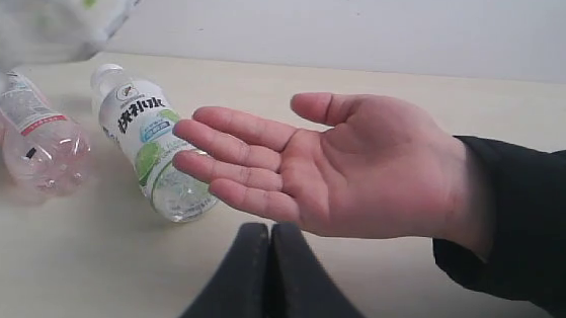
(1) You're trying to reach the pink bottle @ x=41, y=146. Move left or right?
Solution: Left.
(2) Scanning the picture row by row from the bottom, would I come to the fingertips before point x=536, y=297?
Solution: No.
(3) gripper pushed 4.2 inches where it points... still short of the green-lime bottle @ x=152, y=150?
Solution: Yes.
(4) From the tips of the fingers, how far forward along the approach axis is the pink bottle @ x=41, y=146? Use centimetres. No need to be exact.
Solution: 26 centimetres along the approach axis.
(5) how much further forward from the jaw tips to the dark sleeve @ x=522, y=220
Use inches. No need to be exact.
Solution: Roughly 4 inches ahead of the tips.
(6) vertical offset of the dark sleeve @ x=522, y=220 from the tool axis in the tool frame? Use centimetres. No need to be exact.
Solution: The TCP, moving up or down in the gripper's own frame to center on the dark sleeve @ x=522, y=220, needs to go 5 centimetres down.
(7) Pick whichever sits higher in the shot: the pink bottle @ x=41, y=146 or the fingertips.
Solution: The pink bottle @ x=41, y=146 is higher in the shot.
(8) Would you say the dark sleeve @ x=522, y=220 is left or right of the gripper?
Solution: The dark sleeve @ x=522, y=220? right.
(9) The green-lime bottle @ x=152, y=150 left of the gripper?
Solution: Yes.
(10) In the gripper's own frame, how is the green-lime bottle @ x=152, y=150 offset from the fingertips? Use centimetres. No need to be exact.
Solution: Go 9 centimetres left, 9 centimetres down and 26 centimetres forward.
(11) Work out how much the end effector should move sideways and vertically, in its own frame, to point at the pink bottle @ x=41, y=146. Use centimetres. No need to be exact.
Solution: To line the gripper up with the pink bottle @ x=41, y=146 in its own frame, it should move 17 centimetres left and 8 centimetres down.
